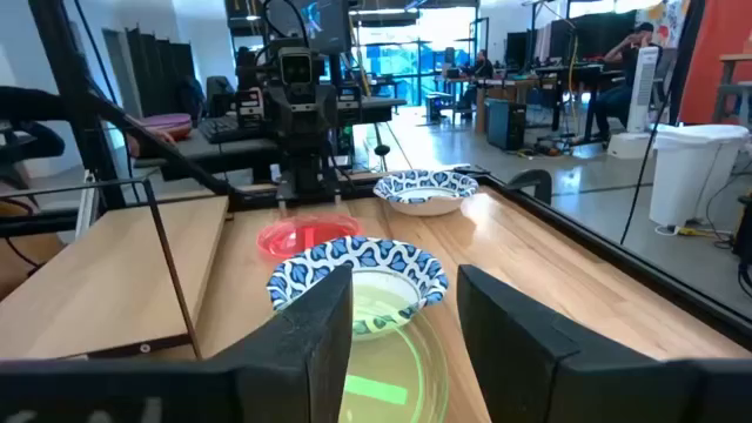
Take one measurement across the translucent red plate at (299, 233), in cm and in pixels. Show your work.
Actual span ≈ 15.7 cm
Opposite edges: (258, 247), (349, 217)
Apparent span = sqrt((349 - 258)^2 + (247 - 217)^2) = 96 px
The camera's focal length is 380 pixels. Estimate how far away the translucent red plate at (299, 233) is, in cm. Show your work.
Distance from the camera = focal length * actual span / apparent span = 380 * 15.7 / 96 = 62.1 cm
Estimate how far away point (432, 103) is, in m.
5.316
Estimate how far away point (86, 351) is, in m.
0.301
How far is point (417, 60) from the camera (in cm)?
506.8
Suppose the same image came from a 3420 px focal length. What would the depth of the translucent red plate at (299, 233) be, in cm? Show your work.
Distance from the camera = focal length * actual span / apparent span = 3420 * 15.7 / 96 = 559.3 cm
